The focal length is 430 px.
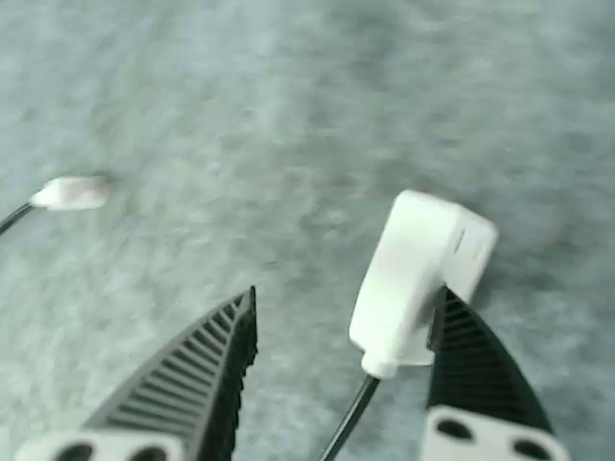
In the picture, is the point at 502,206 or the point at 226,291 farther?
the point at 226,291

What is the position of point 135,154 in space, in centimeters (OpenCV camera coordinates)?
(-8.0, -3.7, 20.4)

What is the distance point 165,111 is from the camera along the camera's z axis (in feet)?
0.65

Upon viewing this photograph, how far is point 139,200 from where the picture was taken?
0.20 metres

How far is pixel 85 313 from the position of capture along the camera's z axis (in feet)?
0.69

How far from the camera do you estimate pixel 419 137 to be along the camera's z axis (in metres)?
0.15

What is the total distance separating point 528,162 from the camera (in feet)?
0.45

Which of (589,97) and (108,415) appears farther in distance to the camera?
(589,97)

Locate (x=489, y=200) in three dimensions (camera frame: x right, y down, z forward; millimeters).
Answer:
(60, -10, 142)

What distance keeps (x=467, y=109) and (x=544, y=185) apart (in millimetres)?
35

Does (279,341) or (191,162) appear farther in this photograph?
(191,162)

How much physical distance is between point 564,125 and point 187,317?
0.16m

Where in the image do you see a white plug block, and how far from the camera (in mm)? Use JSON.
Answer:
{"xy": [423, 274], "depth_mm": 126}

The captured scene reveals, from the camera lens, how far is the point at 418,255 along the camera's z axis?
0.416 ft

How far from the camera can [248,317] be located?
114 millimetres

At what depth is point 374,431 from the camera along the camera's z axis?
0.493ft

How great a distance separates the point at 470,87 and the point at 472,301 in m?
0.07

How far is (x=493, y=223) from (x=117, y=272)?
0.536ft

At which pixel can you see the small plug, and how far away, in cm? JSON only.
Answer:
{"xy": [72, 192], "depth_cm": 19.6}
